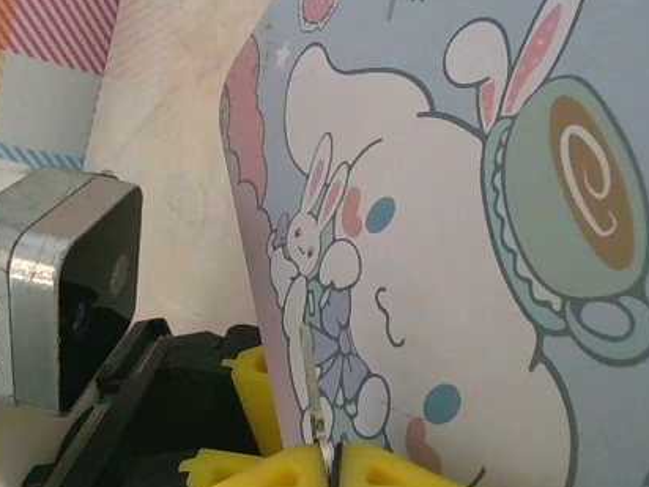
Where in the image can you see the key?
(318,421)

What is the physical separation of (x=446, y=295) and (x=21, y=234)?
0.078 m

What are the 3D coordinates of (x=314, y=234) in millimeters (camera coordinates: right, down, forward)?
(-2, -2, 125)

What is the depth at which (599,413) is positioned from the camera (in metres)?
0.071

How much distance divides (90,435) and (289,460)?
9.4 cm

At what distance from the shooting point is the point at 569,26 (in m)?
0.081

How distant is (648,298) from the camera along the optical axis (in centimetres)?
6.8

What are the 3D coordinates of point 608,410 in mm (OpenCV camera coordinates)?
(32, 19, 70)

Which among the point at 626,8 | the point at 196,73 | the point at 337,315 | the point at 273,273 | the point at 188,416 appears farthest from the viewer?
the point at 196,73

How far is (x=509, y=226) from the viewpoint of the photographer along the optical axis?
0.084 meters

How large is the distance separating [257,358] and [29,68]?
1.709ft

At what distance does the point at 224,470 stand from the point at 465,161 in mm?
87

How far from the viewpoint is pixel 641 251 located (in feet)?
0.225

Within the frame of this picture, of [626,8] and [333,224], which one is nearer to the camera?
[626,8]

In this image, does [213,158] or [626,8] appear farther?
[213,158]

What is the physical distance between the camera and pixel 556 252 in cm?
7.8

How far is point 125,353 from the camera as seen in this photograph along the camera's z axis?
188 mm

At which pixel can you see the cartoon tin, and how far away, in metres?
(567,183), 0.077 metres

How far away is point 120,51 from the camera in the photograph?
0.525 metres
